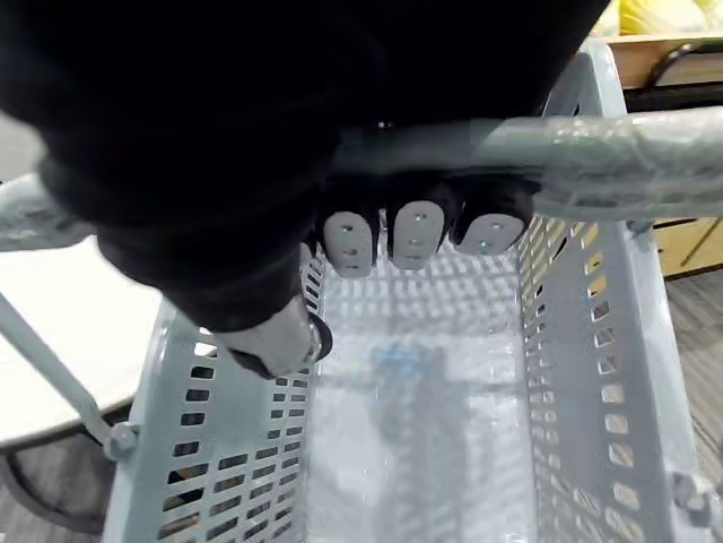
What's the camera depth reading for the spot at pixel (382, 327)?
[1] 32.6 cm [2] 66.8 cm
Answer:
[1] 32.6 cm
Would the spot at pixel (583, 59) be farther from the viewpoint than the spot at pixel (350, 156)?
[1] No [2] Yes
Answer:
[2] Yes
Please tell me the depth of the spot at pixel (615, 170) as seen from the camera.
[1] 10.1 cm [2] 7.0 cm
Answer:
[2] 7.0 cm
